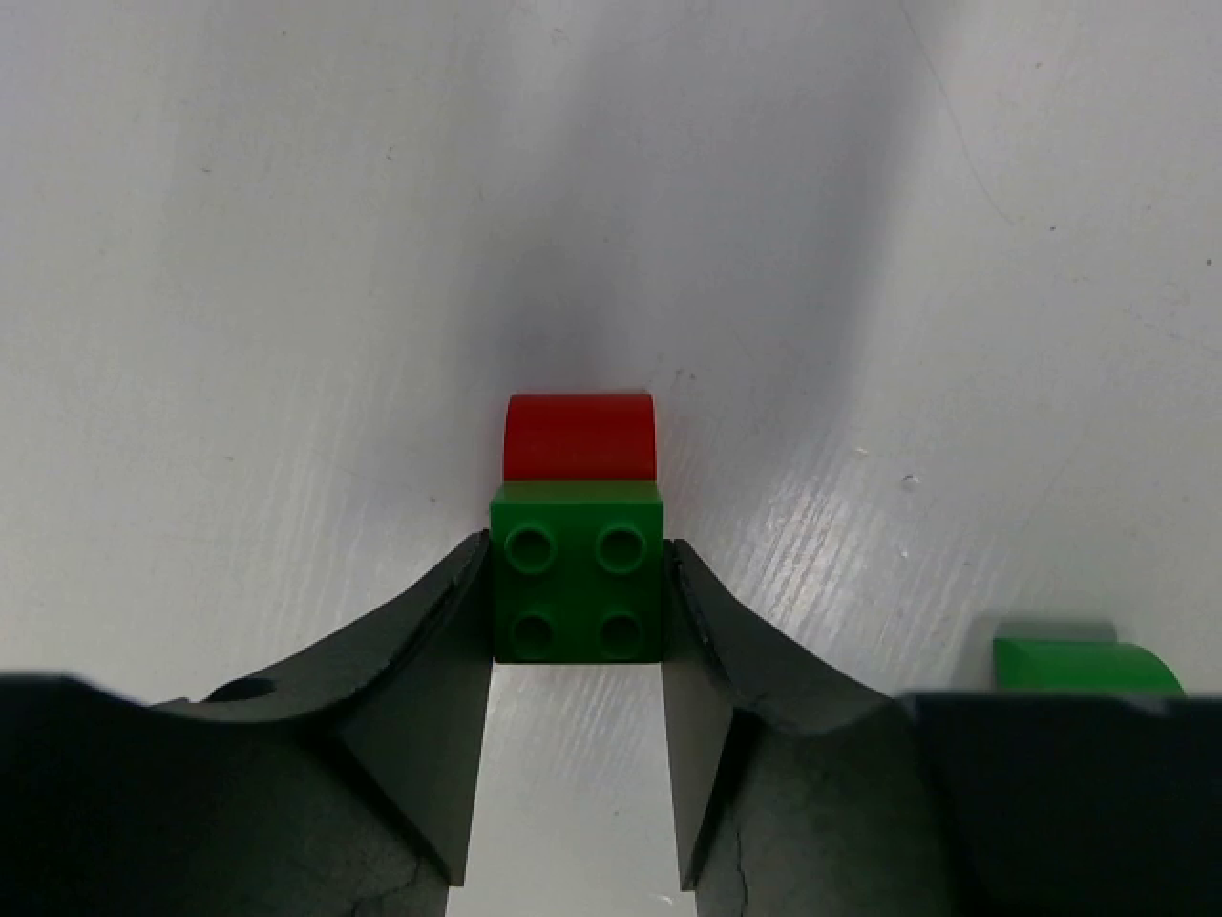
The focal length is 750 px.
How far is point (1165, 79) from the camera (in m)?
0.156
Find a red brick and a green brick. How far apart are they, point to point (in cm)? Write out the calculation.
Red brick: pixel (579, 434), depth ≈ 14.9 cm
Green brick: pixel (577, 597), depth ≈ 13.6 cm
Difference across the image ≈ 3.0 cm
Depth difference = 14.9 − 13.6 = 1.3 cm
Distance = √(difference across the image² + depth difference²) = √(3.0² + 1.3²) = 3.3 cm
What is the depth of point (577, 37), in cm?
15.4
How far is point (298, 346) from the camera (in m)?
0.166
